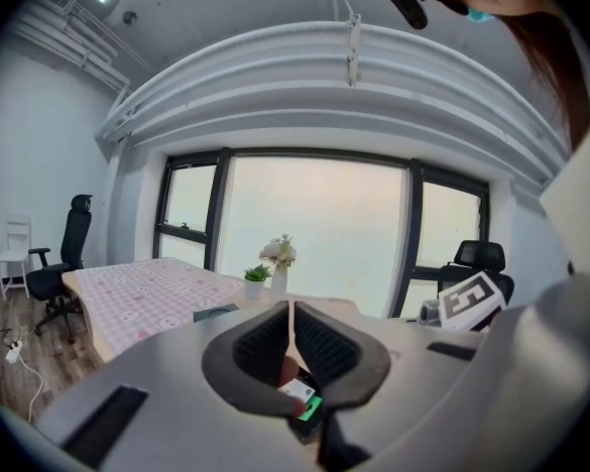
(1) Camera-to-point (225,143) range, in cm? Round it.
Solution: Somewhere near 117 cm.
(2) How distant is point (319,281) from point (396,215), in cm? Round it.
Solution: Roughly 83 cm in a straight line.
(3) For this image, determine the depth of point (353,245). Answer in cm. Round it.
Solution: Maybe 116 cm.
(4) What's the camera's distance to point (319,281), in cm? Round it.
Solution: The depth is 122 cm.
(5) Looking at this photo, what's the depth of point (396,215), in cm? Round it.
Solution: Looks like 109 cm.
